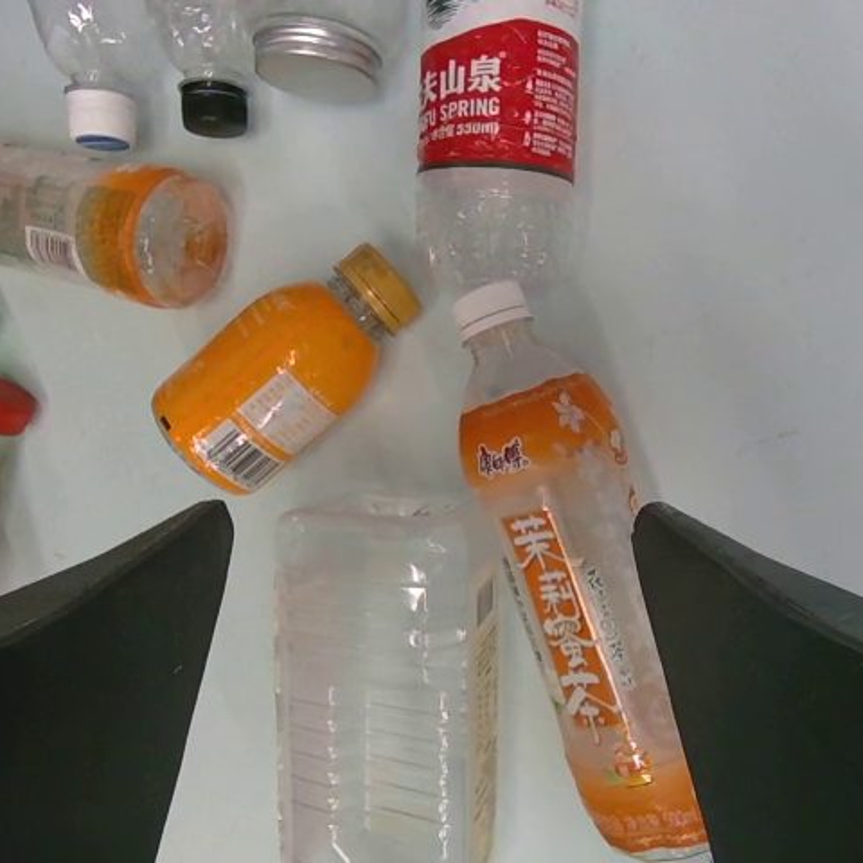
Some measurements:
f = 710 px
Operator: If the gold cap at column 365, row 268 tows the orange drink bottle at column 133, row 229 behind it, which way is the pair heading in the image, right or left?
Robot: right
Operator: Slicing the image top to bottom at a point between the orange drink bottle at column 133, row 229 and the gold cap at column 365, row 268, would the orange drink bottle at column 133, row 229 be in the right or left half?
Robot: left
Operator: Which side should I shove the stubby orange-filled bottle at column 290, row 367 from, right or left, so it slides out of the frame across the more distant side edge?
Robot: left
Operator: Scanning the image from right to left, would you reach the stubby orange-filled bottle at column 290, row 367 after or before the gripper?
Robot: after
